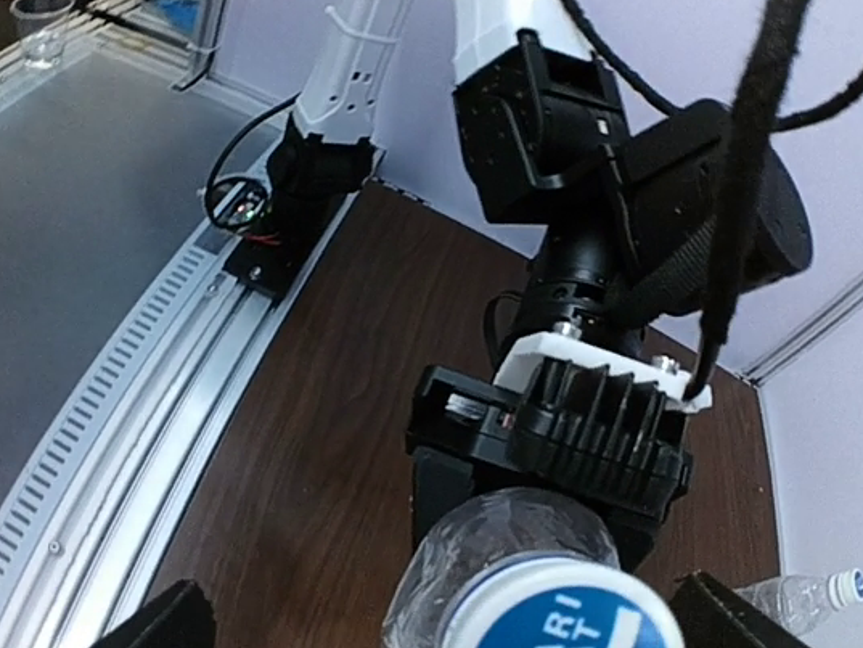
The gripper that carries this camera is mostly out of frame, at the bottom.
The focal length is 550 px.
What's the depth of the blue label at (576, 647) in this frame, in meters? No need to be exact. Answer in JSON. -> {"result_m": 0.06}
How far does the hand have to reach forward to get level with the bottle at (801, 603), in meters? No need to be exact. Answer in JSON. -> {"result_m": 0.16}
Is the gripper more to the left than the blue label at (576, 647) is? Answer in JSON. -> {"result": true}
